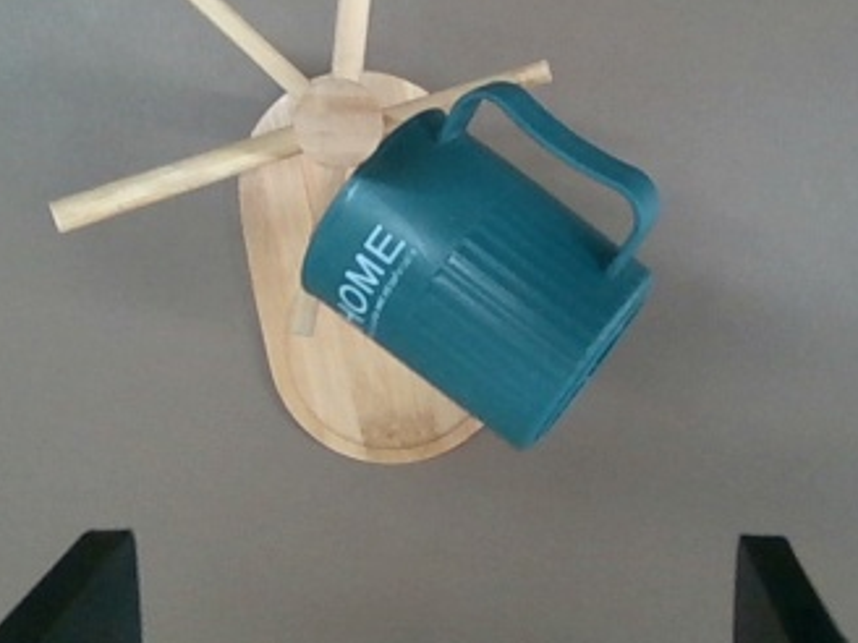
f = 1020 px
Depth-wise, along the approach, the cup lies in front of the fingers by 15.2 cm.
